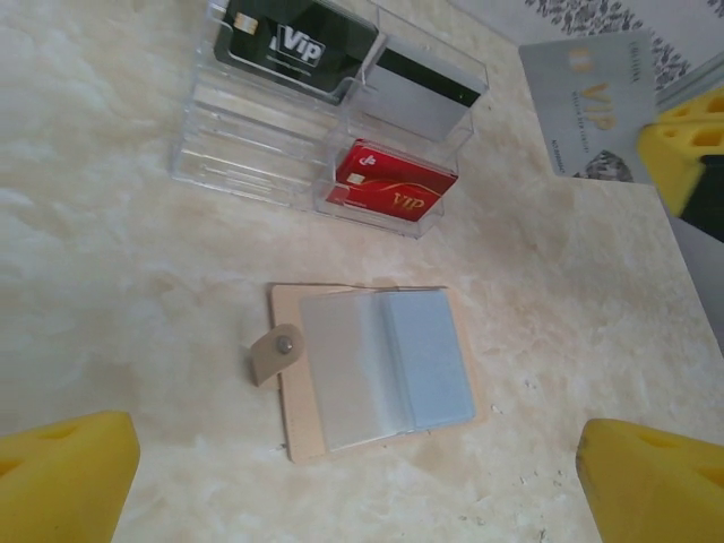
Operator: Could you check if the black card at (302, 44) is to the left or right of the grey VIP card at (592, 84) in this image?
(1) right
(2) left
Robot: 2
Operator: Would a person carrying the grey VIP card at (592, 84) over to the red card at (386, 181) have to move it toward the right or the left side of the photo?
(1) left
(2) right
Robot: 1
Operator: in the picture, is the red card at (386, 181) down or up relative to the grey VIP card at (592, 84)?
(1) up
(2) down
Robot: 2
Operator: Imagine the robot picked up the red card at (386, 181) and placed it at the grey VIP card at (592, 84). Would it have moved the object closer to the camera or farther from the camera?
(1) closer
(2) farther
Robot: 1
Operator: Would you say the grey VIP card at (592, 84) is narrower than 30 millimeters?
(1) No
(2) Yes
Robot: 1
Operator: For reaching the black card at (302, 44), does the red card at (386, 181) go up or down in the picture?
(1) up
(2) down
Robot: 1
